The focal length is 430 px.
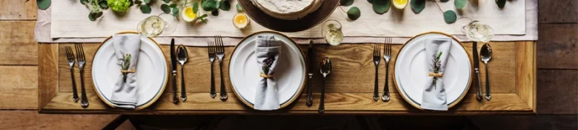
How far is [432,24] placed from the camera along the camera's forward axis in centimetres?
142

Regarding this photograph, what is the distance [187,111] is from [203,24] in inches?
11.8

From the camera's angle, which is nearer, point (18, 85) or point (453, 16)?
point (453, 16)

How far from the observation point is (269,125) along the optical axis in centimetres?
206

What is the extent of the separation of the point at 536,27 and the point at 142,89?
1307 millimetres

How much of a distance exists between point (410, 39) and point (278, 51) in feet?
1.42

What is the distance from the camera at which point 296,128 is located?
2059 mm

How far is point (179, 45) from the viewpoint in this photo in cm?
144

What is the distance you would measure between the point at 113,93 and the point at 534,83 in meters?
1.38

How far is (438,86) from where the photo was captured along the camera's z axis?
1.38m

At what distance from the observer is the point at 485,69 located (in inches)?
55.6

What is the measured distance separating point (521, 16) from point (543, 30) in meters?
0.70

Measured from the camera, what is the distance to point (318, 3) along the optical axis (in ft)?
3.58

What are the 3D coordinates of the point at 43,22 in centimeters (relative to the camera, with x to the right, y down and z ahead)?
(-85, -15, 149)

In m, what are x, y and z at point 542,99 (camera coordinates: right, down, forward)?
(1.19, 0.16, 2.03)

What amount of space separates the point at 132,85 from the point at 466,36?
3.64 feet

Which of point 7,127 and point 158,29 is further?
point 7,127

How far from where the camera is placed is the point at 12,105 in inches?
83.2

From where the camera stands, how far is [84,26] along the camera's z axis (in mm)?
1481

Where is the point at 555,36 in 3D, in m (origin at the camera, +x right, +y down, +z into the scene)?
(1.22, -0.13, 1.98)

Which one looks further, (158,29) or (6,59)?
(6,59)
